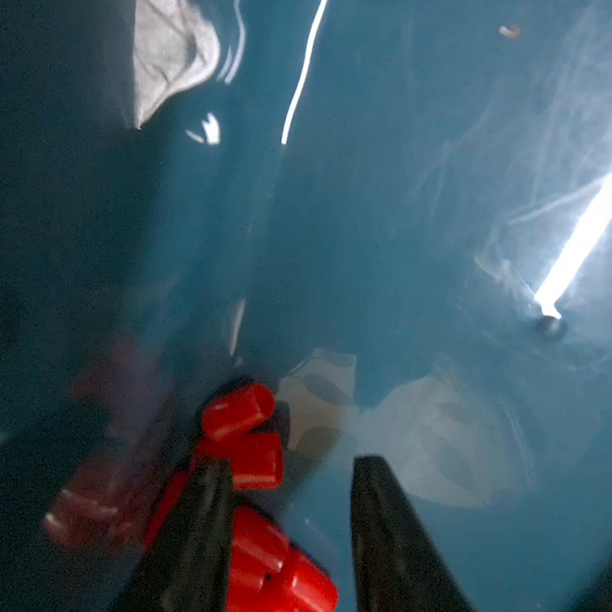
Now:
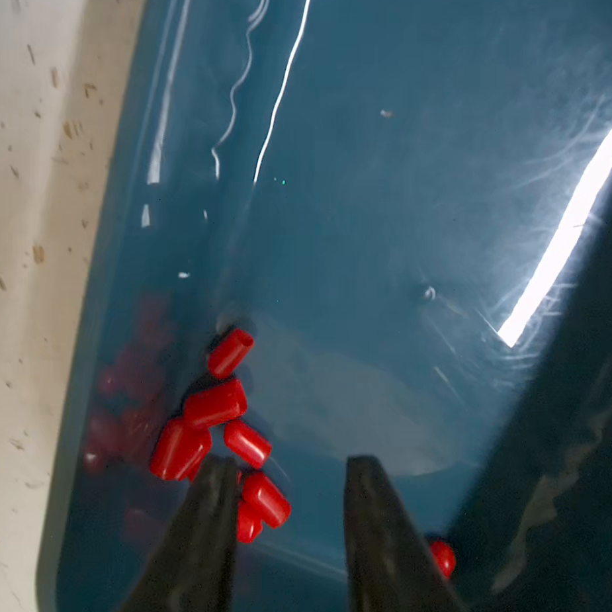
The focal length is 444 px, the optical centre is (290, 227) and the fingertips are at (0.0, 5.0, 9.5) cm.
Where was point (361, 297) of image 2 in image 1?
[448, 329]
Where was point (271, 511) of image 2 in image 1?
[309, 603]
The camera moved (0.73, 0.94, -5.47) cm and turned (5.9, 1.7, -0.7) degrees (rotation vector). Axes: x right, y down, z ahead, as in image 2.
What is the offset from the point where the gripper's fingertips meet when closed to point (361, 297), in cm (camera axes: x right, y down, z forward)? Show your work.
In image 1: (448, 329)
Lens distortion: small
With the camera's turn undone = (448, 329) rotated by (-5.9, -1.7, 0.7) degrees = (436, 379)
Shift in y = 379 − 297 = 82 px
Pixels from centre = 379 − 227 = 152 px
Depth = (focal length × move down − pixels from centre × move ahead) ÷ shift = (444 × 0.94 − 152 × (-5.47)) ÷ 82 = (417.36 − (-831.44)) ÷ 82 = 1248.8 ÷ 82 = 15.2 cm
Right of the camera ≈ 2.4 cm
Down from the camera ≈ 2.2 cm
From the fingertips = (right, down, depth) − fingertips = (2.4, 2.2, 15.2) − (0.0, 5.0, 9.5) = (2.4, -2.8, 5.7) cm
Between the fingers? no
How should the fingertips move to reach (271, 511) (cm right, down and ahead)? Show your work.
In image 1: (309, 603)
Lens distortion: small
With the camera's turn undone = (309, 603) rotated by (-5.9, -1.7, 0.7) degrees = (292, 689)
Shift in y = 689 − 511 = 178 px
Pixels from centre = 689 − 227 = 462 px
Depth = (focal length × move down − pixels from centre × move ahead) ÷ shift = (444 × 0.94 − 462 × (-5.47)) ÷ 178 = (417.36 − (-2527.14)) ÷ 178 = 2944.5 ÷ 178 = 16.5 cm
Right of the camera ≈ -0.7 cm
Down from the camera ≈ 9.9 cm
From the fingertips = (right, down, depth) − fingertips = (-0.7, 9.9, 16.5) − (0.0, 5.0, 9.5) = (-0.7, 4.9, 7.0) cm
Between the fingers? no
